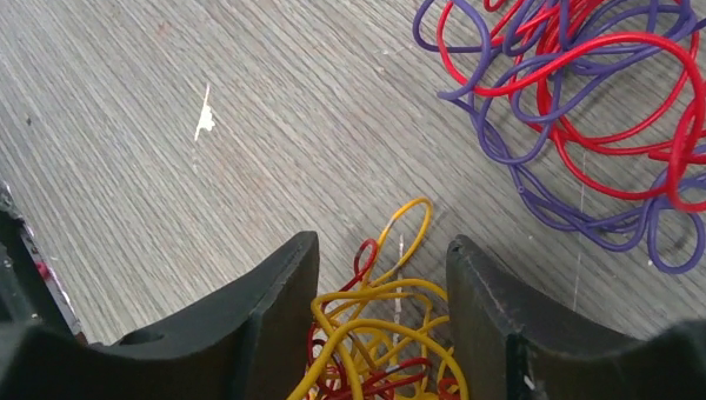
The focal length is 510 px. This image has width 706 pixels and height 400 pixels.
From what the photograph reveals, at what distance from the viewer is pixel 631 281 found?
0.449 ft

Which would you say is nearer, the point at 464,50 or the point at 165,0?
the point at 464,50

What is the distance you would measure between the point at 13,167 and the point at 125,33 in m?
0.086

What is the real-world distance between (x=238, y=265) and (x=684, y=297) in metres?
0.145

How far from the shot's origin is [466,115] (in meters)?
0.163

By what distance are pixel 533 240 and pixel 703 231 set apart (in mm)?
44

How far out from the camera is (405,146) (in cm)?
17.1

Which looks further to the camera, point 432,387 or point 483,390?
point 432,387

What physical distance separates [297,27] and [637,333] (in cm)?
15.6

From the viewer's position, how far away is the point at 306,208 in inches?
7.22

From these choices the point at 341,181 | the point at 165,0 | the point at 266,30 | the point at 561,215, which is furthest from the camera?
the point at 165,0

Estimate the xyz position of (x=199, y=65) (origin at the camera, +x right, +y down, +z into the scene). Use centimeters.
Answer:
(-6.3, -5.6, 21.5)

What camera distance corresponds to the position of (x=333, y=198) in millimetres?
179

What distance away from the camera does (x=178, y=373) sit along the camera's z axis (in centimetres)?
5.4

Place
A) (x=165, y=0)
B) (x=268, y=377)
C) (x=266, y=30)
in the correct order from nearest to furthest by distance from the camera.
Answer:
(x=268, y=377) < (x=266, y=30) < (x=165, y=0)

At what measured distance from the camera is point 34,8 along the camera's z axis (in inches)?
10.49

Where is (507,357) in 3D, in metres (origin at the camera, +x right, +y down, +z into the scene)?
(0.022, 0.023, 0.072)

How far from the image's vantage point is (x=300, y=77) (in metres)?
0.193

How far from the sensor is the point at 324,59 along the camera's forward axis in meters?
0.189

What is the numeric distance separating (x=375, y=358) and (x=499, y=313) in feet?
0.275

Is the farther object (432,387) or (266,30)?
(266,30)

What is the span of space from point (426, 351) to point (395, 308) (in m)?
0.018

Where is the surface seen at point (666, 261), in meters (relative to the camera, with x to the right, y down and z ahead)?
(0.086, 0.017, 0.134)
